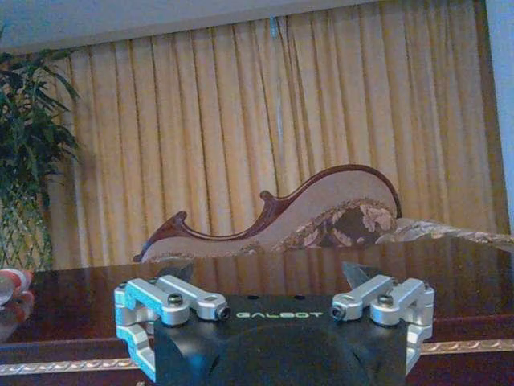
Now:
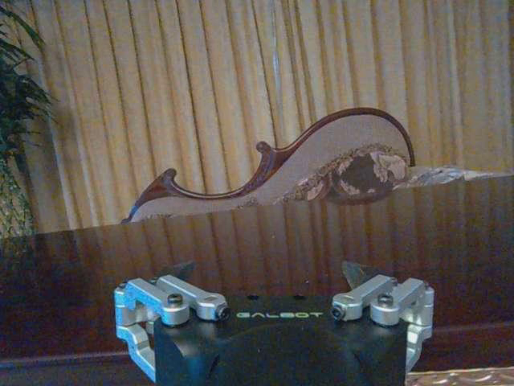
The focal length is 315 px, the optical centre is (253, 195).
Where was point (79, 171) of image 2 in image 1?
[96, 209]
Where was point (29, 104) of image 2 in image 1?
[60, 148]
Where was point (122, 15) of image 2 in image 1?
[147, 75]
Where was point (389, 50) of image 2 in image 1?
[379, 113]
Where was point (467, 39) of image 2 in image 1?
[448, 107]
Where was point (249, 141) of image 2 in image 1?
[253, 190]
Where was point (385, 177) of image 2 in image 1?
[373, 227]
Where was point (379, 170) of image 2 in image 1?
[367, 222]
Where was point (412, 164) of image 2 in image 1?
[399, 216]
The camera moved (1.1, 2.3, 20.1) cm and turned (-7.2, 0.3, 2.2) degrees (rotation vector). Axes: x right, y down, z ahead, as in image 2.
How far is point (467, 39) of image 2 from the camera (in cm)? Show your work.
Match in image 1: (448, 107)
Lens distortion: small
Corrected for the turn = (448, 107) rotated by (7.2, -0.3, -2.2) degrees = (450, 55)
Disparity in x = 450 - 467 = -17 px
Pixels from centre = 450 - 253 = 197 px
Depth = (focal length * move right - pixels from centre * move ahead) / disparity = (315 * 1.1 - 197 * 20.1) / (-17) = (346.5 - 3959.7) / (-17) = -3613.2 / (-17) = 212.5 cm
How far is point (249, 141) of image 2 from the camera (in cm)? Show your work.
Match in image 1: (253, 190)
Lens distortion: small
Corrected for the turn = (253, 190) rotated by (7.2, -0.3, -2.2) degrees = (250, 150)
Disparity in y = 150 - 141 = 9 px, too small to triangulate
Depth by eye ≈ 229.3 cm
